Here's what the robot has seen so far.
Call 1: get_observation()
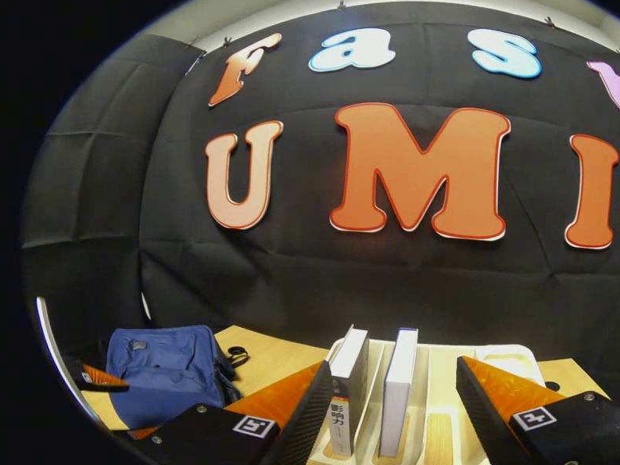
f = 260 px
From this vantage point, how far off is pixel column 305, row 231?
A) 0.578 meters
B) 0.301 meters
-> A)
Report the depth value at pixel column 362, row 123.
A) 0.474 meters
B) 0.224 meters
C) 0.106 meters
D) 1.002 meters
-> A)
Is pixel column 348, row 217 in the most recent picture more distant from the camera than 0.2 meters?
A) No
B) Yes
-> B)
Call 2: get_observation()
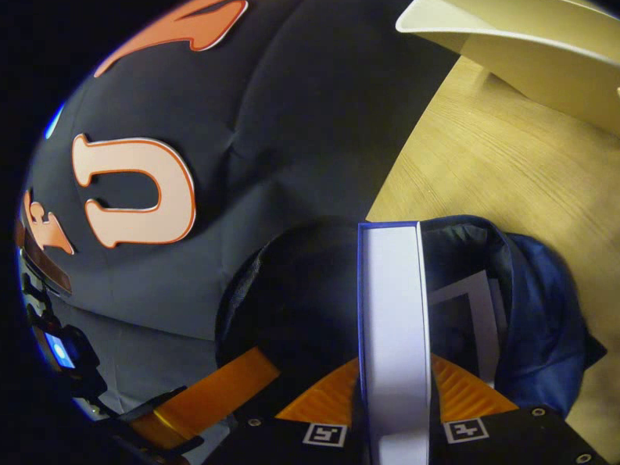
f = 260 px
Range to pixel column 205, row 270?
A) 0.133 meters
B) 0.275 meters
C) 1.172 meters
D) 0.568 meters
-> D)
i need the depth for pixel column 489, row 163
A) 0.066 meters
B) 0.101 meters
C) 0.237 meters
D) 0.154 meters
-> C)
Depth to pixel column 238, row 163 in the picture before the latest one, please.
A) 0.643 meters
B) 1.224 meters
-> A)
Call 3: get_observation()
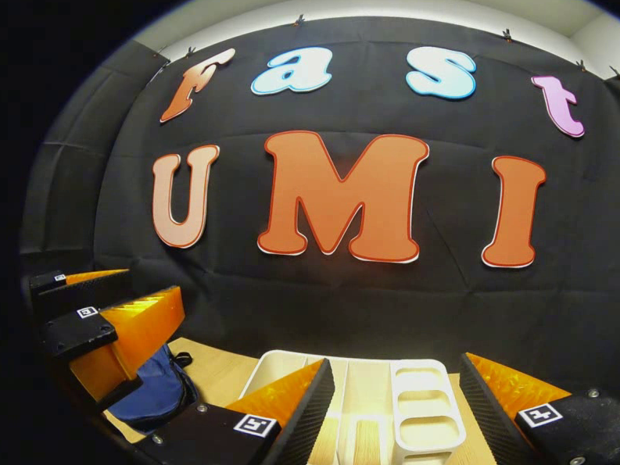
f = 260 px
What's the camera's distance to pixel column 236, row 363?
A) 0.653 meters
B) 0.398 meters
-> A)
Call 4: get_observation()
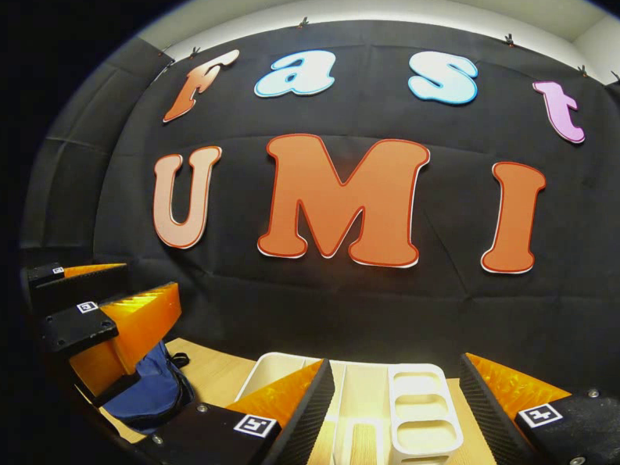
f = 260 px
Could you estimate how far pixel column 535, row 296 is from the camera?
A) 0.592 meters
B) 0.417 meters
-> B)
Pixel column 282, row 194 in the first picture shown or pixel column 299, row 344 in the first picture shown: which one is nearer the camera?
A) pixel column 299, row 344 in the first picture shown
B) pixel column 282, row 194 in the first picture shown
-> B)
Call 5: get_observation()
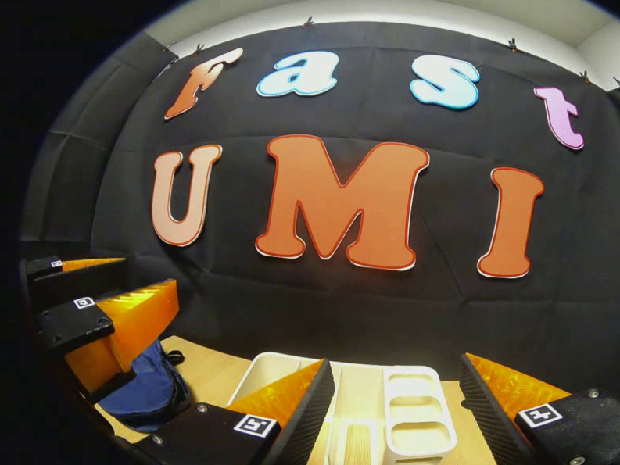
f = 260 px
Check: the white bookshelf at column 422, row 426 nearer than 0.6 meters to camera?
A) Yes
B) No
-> A)
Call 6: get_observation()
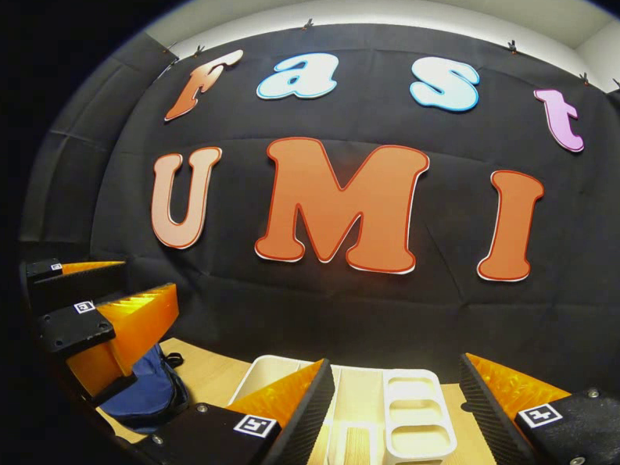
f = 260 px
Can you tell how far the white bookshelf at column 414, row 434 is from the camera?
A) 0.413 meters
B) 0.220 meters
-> B)
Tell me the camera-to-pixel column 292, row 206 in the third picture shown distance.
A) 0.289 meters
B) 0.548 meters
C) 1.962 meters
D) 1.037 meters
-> B)
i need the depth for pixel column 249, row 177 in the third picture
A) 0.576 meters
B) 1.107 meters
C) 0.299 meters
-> A)
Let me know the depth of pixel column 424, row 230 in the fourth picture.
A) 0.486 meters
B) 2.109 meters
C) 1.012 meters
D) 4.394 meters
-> A)
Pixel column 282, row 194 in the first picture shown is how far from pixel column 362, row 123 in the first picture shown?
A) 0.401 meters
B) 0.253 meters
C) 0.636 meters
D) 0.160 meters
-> B)
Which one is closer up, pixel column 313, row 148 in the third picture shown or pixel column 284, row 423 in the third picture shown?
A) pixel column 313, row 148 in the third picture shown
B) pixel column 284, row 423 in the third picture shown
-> B)
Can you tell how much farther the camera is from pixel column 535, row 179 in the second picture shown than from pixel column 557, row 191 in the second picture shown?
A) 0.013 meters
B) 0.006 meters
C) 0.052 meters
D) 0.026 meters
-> D)
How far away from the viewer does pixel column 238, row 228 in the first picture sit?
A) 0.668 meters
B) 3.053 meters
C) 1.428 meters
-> A)
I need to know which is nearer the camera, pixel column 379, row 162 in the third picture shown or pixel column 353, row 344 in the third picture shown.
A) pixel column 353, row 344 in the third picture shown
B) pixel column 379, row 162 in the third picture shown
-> B)
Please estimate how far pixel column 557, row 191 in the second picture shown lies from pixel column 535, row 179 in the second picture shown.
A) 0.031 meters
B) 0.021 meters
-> A)
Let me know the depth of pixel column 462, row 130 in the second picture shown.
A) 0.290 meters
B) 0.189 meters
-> A)
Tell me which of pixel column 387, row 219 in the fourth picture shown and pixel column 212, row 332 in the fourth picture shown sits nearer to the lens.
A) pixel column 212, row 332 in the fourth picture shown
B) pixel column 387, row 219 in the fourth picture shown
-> B)
